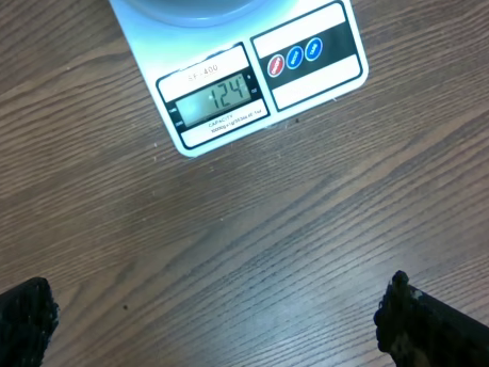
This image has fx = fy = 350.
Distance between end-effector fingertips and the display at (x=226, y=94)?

About 0.183 m.

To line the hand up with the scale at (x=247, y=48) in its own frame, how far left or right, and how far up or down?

0.017 m right, then 0.046 m up.

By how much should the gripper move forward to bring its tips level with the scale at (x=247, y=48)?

About 0.188 m.

